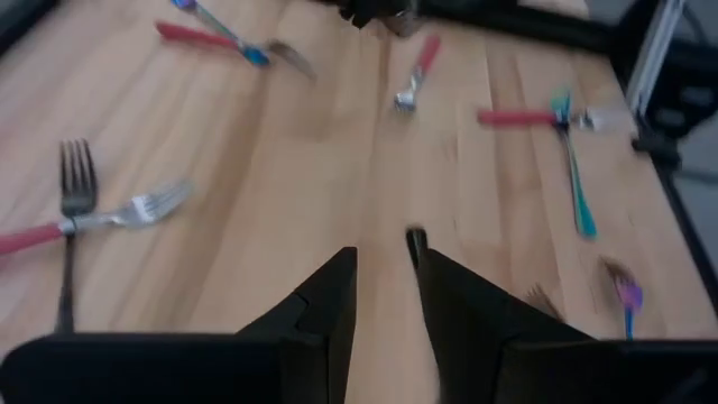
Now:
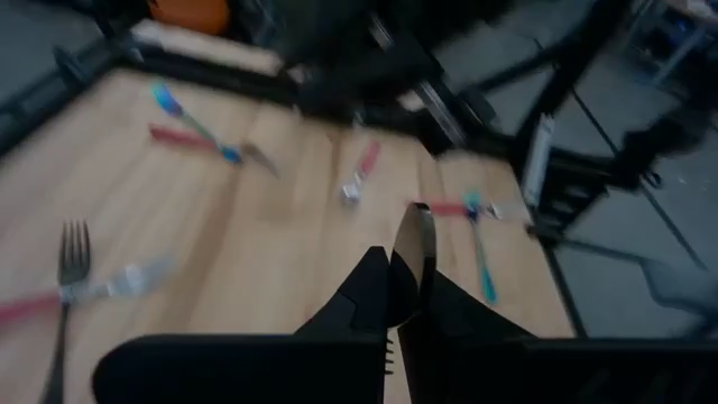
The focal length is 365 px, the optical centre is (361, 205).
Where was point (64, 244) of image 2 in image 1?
[64, 167]
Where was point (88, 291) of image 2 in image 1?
[96, 219]
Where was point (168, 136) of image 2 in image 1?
[180, 34]
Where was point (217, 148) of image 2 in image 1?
[238, 48]
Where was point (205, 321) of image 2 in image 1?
[233, 258]
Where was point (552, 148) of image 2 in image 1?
[674, 36]
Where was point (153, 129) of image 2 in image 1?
[160, 26]
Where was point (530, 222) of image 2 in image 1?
[636, 135]
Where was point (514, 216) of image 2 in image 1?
[617, 127]
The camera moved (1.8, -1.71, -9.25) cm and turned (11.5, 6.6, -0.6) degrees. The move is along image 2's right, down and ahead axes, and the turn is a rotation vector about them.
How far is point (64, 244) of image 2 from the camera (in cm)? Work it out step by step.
In image 1: (64, 167)
Lens distortion: small
With the camera's turn undone = (64, 167) rotated by (-11.5, -6.6, 0.6) degrees = (-13, 237)
Shift in x = -13 - 64 = -77 px
Pixels from centre = -13 - 361 = -374 px
Depth = (focal length * move right - pixels from centre * move ahead) / shift = (365 * 1.8 - (-374) * (-9.25)) / (-77) = (657 - 3459.5) / (-77) = -2802.5 / (-77) = 36.4 cm
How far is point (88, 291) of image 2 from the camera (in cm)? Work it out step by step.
In image 1: (96, 219)
Lens distortion: small
With the camera's turn undone = (96, 219) rotated by (-11.5, -6.6, 0.6) degrees = (15, 296)
Shift in x = 15 - 88 = -73 px
Pixels from centre = 15 - 361 = -346 px
Depth = (focal length * move right - pixels from centre * move ahead) / shift = (365 * 1.8 - (-346) * (-9.25)) / (-73) = (657 - 3200.5) / (-73) = -2543.5 / (-73) = 34.8 cm
